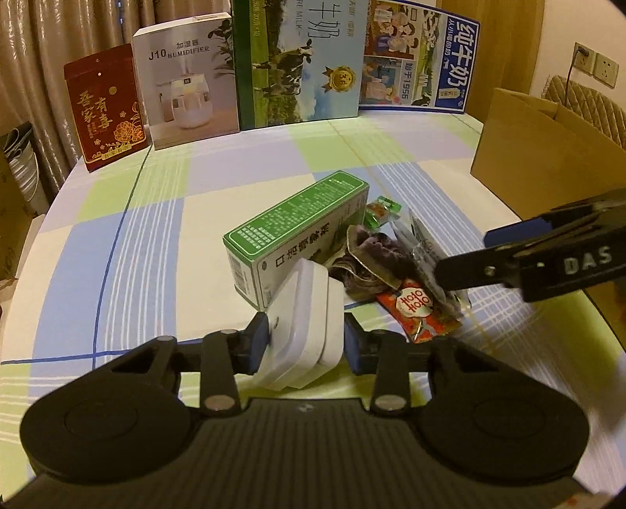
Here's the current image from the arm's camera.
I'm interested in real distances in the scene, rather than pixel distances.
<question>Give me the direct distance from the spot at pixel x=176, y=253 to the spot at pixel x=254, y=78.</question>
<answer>28.0cm</answer>
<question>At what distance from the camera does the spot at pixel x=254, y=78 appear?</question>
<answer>36.4cm</answer>
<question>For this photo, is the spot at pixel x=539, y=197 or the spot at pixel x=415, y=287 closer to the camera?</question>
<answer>the spot at pixel x=415, y=287</answer>
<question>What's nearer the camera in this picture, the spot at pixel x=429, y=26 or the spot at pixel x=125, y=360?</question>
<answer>the spot at pixel x=125, y=360</answer>
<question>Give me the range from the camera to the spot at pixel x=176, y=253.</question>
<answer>24.2cm</answer>
